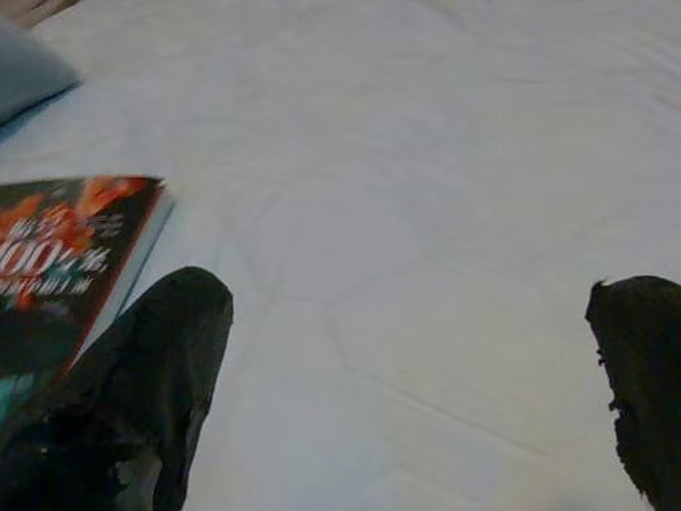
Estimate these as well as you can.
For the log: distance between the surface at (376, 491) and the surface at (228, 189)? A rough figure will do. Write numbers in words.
two hundred twenty-three millimetres
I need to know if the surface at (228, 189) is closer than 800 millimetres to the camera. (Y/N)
Y
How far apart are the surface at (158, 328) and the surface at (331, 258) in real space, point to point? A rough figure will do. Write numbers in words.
two hundred thirty-five millimetres
